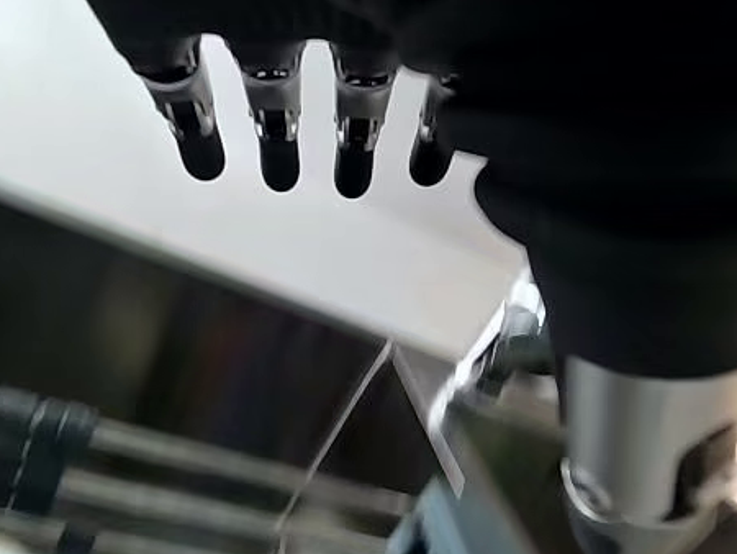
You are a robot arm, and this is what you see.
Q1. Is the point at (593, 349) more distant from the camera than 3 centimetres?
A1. Yes

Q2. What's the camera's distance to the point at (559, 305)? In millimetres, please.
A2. 65 millimetres, roughly.

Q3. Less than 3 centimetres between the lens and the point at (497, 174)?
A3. No

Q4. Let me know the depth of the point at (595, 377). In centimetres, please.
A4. Close to 6.9 centimetres.

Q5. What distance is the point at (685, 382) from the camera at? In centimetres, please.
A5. It's 6.3 centimetres away.

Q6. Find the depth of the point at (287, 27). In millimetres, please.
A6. Roughly 77 millimetres.

